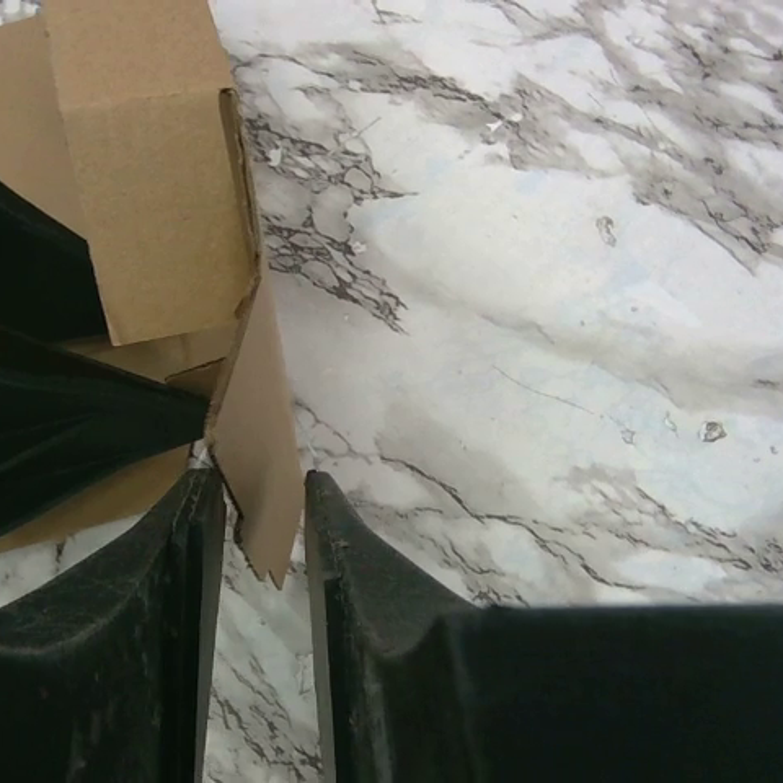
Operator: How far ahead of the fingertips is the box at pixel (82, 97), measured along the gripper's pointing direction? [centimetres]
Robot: 3.6 cm
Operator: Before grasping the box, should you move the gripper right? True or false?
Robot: false
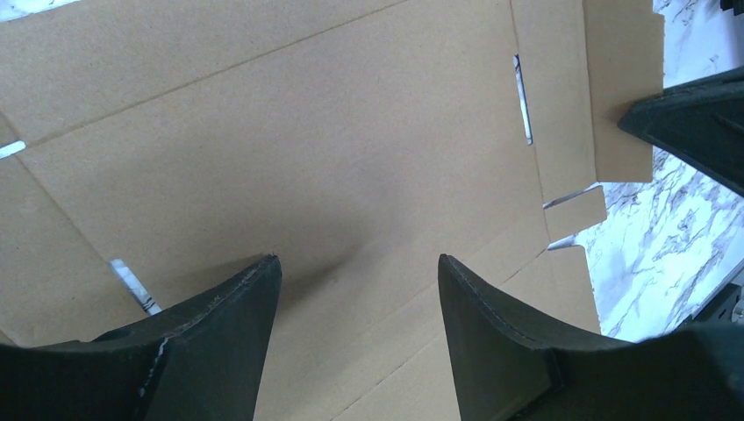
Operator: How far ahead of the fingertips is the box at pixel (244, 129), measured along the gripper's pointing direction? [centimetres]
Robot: 3.0 cm
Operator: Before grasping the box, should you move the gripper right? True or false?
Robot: false
